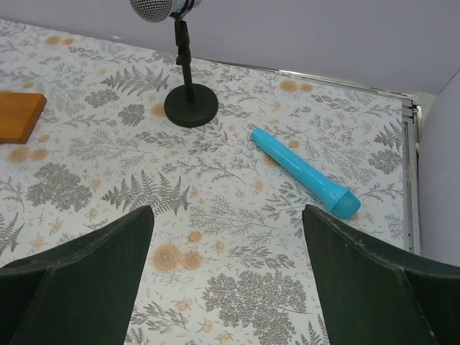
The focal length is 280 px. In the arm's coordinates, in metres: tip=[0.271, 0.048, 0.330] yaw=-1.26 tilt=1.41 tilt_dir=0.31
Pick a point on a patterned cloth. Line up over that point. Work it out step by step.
Patterned cloth: at (227, 277)
Going straight down, the gripper lands at: (229, 298)
Gap right in the picture ≈ -0.004 m
Gap up in the picture ≈ 0.031 m
Picture right, in the arm's axes = (cos(yaw), sin(yaw)) = (cos(-1.26), sin(-1.26)) = (0.306, -0.952)
Picture up, in the arm's axes = (-sin(yaw), cos(yaw)) = (0.952, 0.306)
Move = gap right × picture right + gap up × picture up = -0.004 × (0.306, -0.952) + 0.031 × (0.952, 0.306) = (0.028, 0.013) m
New position = tip + move = (0.271, 0.048) + (0.028, 0.013) = (0.299, 0.061) m
Length of the move = √(0.028² + 0.013²) = 0.031 m
Lined up before the move (within 0.02 m)? 0.031 ≥ 0.02, so no
